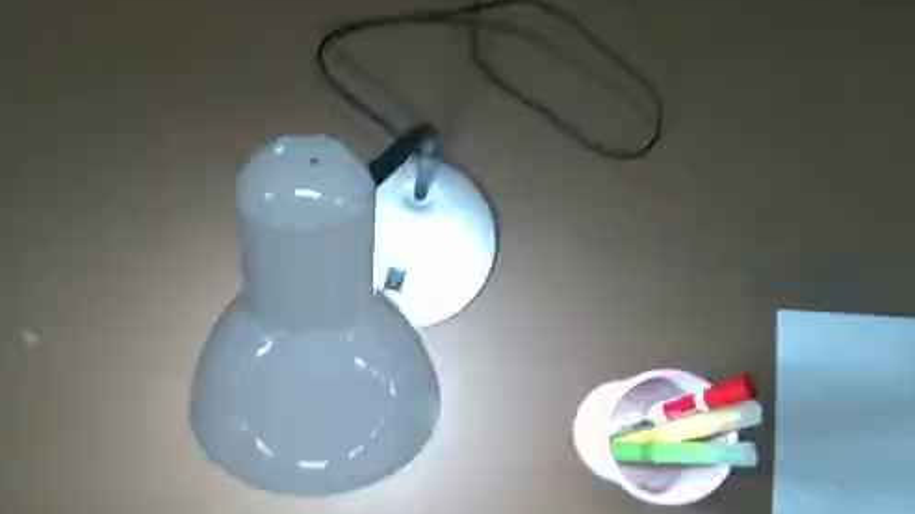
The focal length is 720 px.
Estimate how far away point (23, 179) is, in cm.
59.9
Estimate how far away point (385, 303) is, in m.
0.29
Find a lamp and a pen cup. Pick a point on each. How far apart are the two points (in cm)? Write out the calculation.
Lamp: pixel (316, 383), depth: about 27.6 cm
Pen cup: pixel (617, 405), depth: about 51.1 cm
Gap across the image: about 19.2 cm
Depth gap = 51.1 - 27.6 = 23.5 cm
Distance = sqrt(gap across the image^2 + depth gap^2) = sqrt(19.2^2 + 23.5^2) = 30.3 cm
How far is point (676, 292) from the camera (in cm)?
57.7
